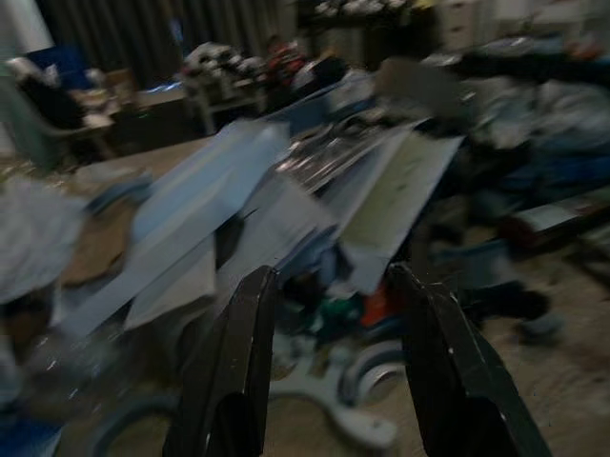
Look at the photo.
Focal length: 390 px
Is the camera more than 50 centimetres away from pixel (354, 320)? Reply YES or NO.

NO

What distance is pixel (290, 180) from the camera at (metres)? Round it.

0.26 metres

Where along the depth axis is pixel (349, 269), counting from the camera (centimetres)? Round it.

25 centimetres

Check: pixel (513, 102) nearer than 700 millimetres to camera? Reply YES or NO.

YES

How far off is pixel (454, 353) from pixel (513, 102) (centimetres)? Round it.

33 centimetres

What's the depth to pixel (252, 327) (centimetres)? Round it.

8 centimetres

